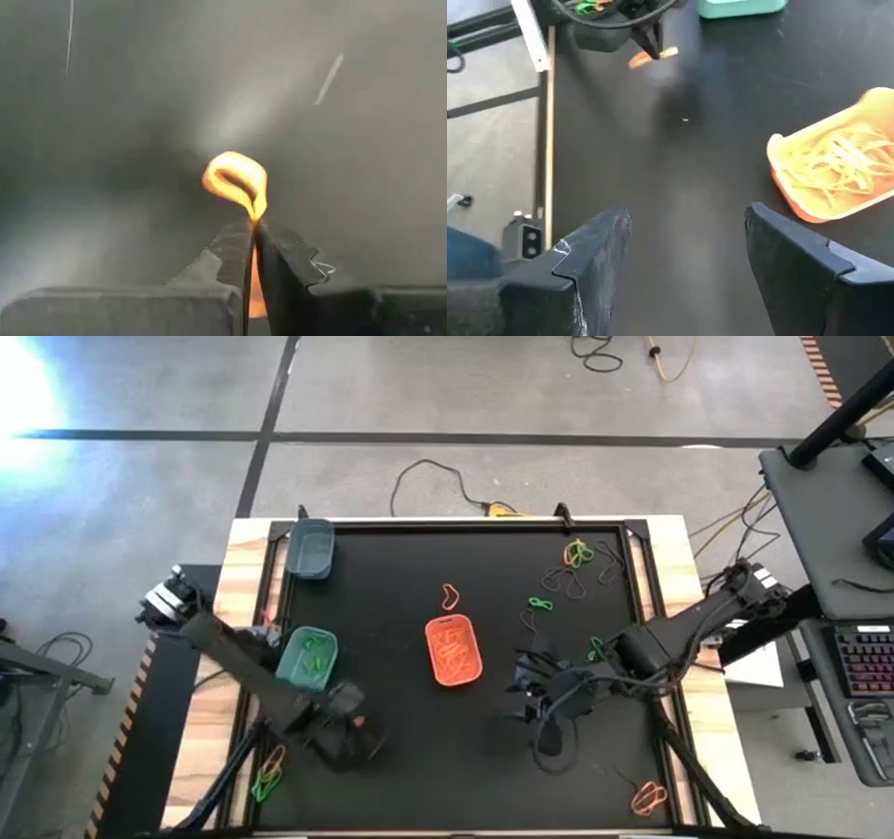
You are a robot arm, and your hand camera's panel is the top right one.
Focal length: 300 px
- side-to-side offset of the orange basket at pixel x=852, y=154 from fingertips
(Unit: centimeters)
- Right: 20.1cm.
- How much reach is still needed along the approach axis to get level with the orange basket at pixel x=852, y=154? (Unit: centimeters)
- 22.0cm.
